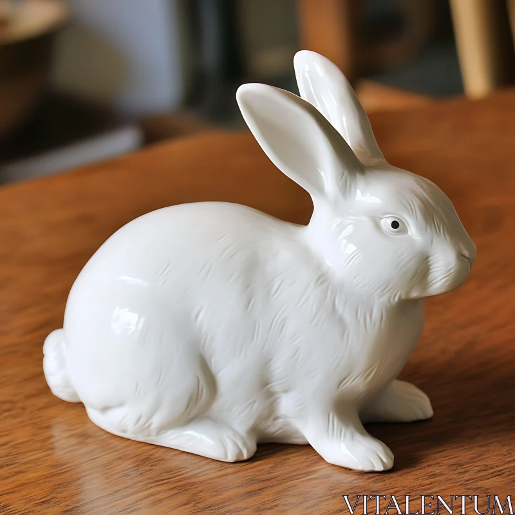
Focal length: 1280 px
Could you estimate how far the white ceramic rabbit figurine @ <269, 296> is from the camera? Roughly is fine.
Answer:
46 cm.
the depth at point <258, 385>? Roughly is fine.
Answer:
47 cm.
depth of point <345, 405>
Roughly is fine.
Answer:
48 cm.
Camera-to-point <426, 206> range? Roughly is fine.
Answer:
46 cm.
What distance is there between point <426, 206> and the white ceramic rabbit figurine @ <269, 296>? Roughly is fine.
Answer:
7 cm.
